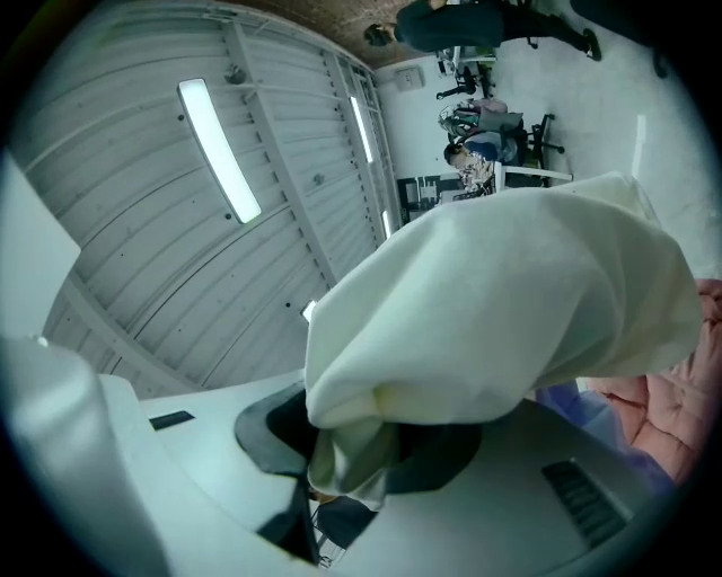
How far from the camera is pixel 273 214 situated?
1694mm

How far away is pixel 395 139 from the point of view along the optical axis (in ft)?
11.792

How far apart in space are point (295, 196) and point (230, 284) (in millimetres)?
1163

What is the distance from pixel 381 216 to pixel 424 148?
7.898 feet

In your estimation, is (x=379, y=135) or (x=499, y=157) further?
(x=379, y=135)

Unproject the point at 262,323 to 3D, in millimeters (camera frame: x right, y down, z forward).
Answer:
(-1084, 430, 1710)

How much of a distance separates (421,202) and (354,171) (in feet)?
8.695

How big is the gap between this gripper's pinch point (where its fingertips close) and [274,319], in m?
2.033

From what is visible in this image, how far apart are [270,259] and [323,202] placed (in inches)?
48.78

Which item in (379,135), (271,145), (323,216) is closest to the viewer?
(271,145)

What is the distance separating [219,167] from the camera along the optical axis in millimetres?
822

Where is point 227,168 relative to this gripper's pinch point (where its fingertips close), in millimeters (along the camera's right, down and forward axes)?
(-926, -875, 765)

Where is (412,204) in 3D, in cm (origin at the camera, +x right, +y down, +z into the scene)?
(161.9, -251.7, 488.9)

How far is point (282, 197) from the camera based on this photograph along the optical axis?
175.8 cm

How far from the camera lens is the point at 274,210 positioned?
5.554 feet

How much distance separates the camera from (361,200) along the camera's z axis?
10.885 feet

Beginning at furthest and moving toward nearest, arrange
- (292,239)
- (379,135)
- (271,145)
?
(379,135) > (292,239) > (271,145)

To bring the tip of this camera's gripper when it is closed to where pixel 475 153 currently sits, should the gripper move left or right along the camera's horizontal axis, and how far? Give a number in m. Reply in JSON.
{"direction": "right", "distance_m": 1.171}

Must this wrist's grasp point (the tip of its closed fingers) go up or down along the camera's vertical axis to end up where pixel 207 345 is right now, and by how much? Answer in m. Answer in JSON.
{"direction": "down", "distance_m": 0.493}

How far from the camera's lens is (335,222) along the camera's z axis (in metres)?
2.685

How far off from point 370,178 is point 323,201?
1.448 m

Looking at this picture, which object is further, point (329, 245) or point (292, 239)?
point (329, 245)

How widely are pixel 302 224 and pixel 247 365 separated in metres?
1.759

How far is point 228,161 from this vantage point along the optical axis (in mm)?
863

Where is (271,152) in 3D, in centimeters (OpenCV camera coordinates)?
(-94.5, -141.2, 141.7)

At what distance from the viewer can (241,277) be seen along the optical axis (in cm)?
147.1
